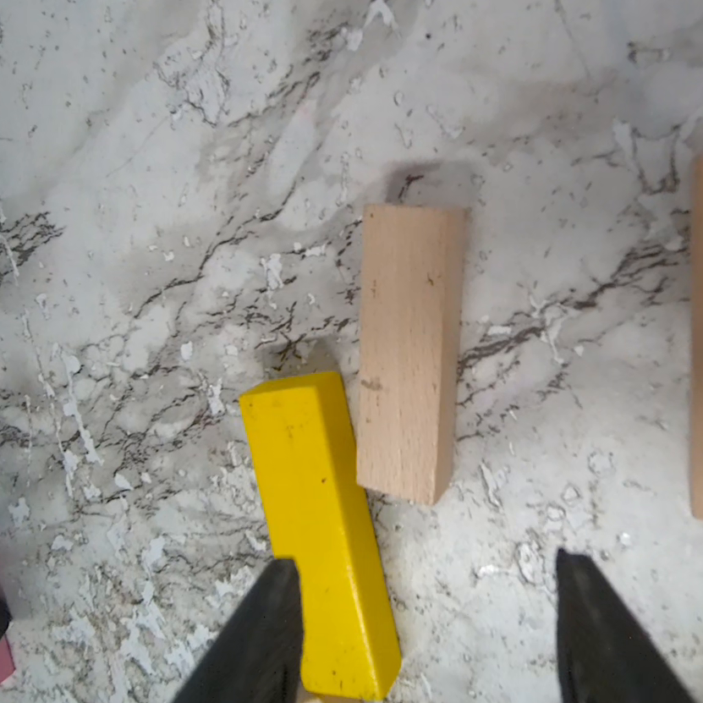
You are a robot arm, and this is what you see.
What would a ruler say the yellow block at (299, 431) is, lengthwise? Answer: around 9.2 cm
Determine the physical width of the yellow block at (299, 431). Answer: That'd be about 3.2 cm.
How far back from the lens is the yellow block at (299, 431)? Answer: I'd say 16.7 cm.
